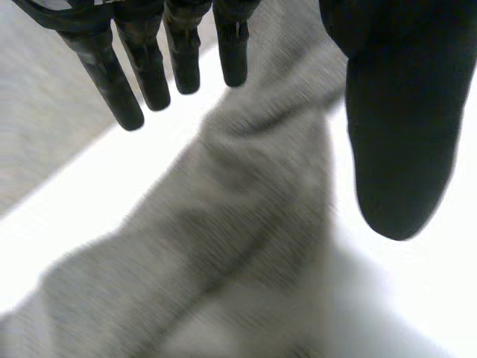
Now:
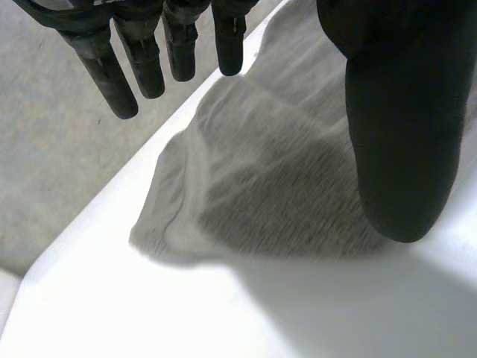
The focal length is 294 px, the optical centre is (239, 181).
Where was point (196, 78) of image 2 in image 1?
hidden
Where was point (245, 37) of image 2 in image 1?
hidden
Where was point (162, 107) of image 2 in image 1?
[91, 126]
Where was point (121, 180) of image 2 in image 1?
[39, 195]
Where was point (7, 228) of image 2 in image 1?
out of view
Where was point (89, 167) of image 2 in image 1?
[6, 179]
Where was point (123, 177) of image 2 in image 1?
[42, 192]
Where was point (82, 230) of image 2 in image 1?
out of view
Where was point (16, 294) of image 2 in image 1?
out of view
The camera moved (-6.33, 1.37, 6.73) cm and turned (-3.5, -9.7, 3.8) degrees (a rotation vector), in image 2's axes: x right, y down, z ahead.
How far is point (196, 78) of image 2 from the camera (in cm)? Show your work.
In image 1: hidden, so can't triangulate
Depth by eye ≈ 68.1 cm
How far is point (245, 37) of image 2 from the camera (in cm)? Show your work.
In image 1: hidden, so can't triangulate
Depth by eye ≈ 71.1 cm
